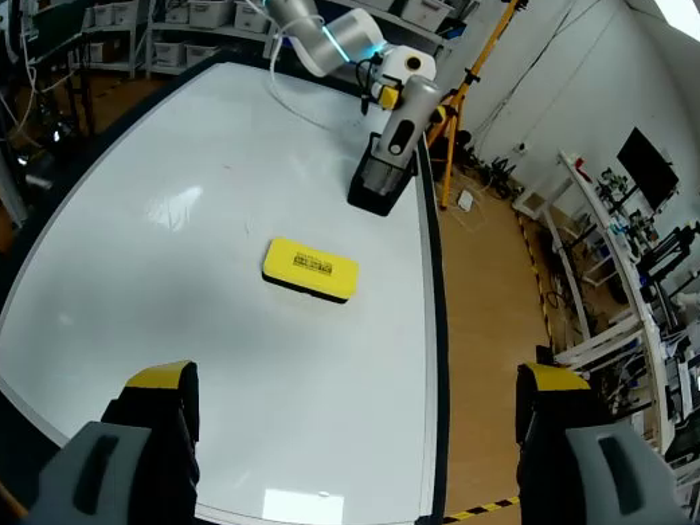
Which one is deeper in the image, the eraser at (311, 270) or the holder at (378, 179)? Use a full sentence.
Depth comparison of the holder at (378, 179) and the eraser at (311, 270): the farther is the holder.
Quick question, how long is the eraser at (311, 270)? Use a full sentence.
Measured along its longest side, the eraser at (311, 270) is about 11.7 centimetres.
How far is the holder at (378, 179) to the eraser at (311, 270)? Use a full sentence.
Taking depth into account, the holder at (378, 179) and the eraser at (311, 270) are 16.8 centimetres apart.
